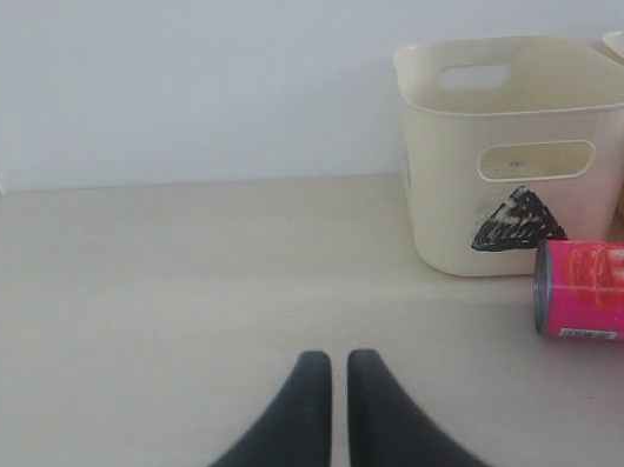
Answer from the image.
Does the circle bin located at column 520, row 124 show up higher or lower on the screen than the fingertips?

Higher

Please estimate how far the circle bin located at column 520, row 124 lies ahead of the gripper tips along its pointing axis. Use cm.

Roughly 30.4 centimetres

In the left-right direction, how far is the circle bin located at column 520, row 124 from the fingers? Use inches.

4.8 inches right

